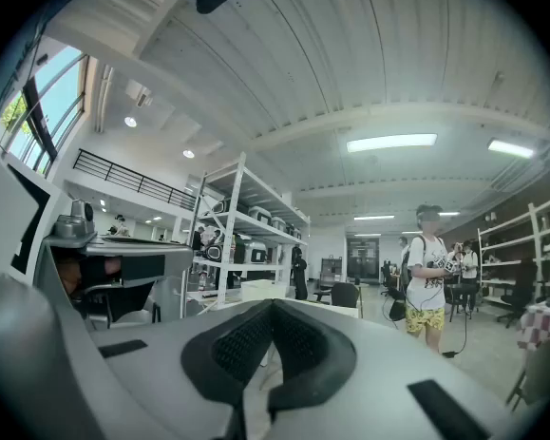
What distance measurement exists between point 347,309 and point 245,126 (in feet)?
8.035

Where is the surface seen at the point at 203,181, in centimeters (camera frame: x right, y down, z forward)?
(-77.3, -42.1, 145.6)

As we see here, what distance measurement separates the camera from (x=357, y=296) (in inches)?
71.15

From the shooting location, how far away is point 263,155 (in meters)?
2.494

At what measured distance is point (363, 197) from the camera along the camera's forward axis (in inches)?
136.57

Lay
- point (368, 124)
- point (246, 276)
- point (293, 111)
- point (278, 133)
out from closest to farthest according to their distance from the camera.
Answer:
1. point (368, 124)
2. point (293, 111)
3. point (278, 133)
4. point (246, 276)

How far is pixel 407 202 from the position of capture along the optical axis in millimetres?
3256

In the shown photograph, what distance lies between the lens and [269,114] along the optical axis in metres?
1.679

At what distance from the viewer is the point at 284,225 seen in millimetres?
2045

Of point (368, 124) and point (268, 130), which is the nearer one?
point (368, 124)

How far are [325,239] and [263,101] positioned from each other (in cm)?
514.8

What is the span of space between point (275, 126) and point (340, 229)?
4.741 m

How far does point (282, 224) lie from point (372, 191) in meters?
2.311

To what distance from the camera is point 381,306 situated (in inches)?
109.28

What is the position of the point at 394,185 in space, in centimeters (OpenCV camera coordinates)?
(257.1, -77.6, 254.7)

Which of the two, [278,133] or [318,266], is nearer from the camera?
[278,133]

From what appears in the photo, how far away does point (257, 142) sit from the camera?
206.8cm

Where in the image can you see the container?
(265, 289)
